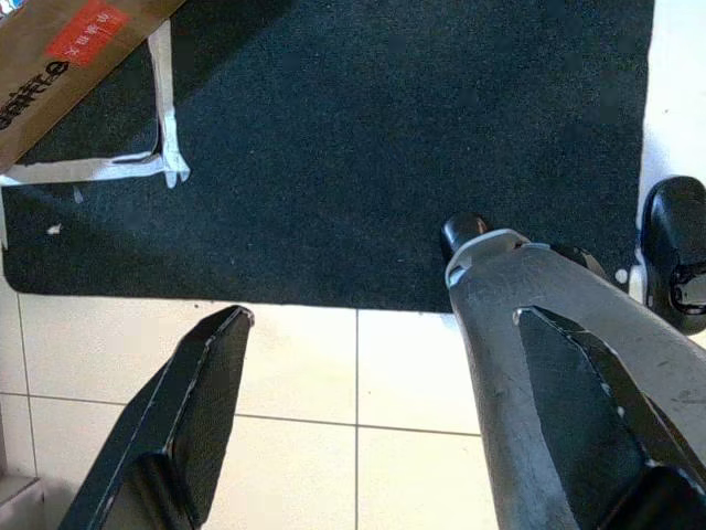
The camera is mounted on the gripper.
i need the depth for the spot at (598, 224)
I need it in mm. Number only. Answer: 566
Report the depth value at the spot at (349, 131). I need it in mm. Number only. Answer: 599
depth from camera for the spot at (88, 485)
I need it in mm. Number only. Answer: 65
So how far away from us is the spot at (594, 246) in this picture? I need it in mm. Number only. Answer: 571
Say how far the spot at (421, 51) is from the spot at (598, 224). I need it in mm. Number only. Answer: 315
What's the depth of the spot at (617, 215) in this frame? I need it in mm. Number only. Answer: 562
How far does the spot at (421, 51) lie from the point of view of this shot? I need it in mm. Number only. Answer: 572
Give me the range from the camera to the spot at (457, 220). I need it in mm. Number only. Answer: 585
